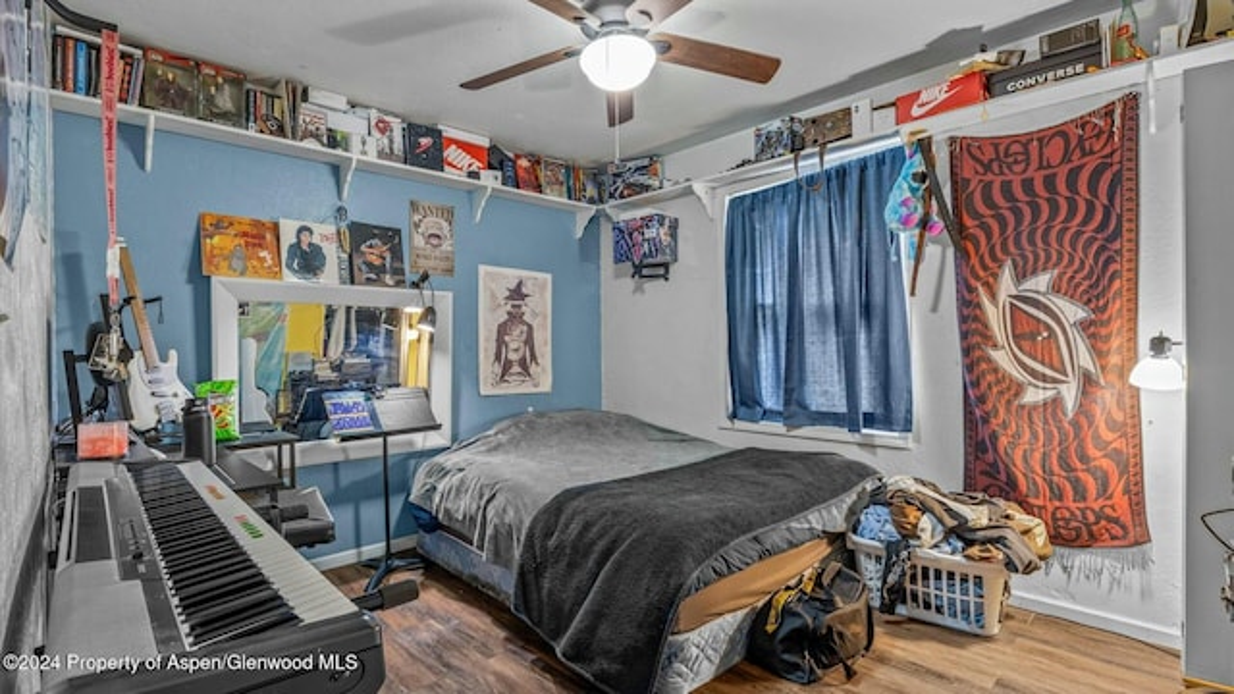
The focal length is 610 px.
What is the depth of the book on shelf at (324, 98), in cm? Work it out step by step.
Edge pixels: (305, 94), (350, 105)
Actual span ≈ 24.2 cm
Span in the image = √((350 - 305)² + (105 - 94)²) = 46 px
Depth = focal length × actual span / span in the image = 610 × 24.2 / 46 = 320.9 cm
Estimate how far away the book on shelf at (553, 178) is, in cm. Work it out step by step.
Edge pixels: (554, 160), (555, 197)
Actual span ≈ 26.1 cm
Span in the image = √((555 - 554)² + (197 - 160)²) = 37 px
Depth = focal length × actual span / span in the image = 610 × 26.1 / 37 = 430.3 cm
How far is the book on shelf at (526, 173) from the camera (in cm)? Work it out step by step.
Edge pixels: (526, 154), (528, 191)
Actual span ≈ 25.5 cm
Span in the image = √((528 - 526)² + (191 - 154)²) = 37 px
Depth = focal length × actual span / span in the image = 610 × 25.5 / 37 = 420.4 cm
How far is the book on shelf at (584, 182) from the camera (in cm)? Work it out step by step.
Edge pixels: (587, 168), (587, 203)
Actual span ≈ 25.7 cm
Span in the image = 203 - 168 = 35 px
Depth = focal length × actual span / span in the image = 610 × 25.7 / 35 = 447.9 cm
